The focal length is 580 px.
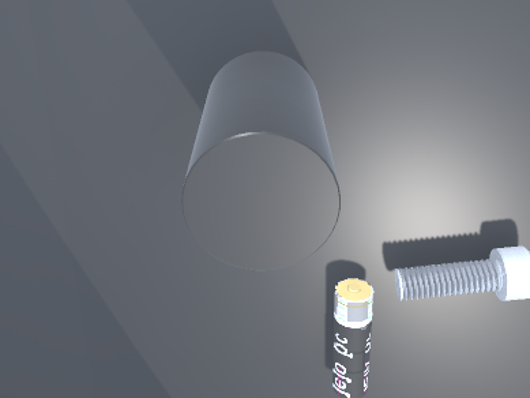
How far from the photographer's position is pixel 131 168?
200 mm

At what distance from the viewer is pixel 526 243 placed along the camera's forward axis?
0.705 ft

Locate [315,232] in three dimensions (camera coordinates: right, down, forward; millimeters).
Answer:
(12, 8, 136)

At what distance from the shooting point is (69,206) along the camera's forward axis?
0.682ft

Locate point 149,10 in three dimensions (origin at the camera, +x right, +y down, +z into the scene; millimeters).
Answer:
(-35, -57, 175)

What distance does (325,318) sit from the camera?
0.763ft

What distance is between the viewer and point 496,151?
0.647 ft

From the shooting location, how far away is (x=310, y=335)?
237 mm

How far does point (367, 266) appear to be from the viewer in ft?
0.723

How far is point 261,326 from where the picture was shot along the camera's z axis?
0.235 metres

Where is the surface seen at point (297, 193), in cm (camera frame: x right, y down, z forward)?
(0.7, -0.1, 13.1)

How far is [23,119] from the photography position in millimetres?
192
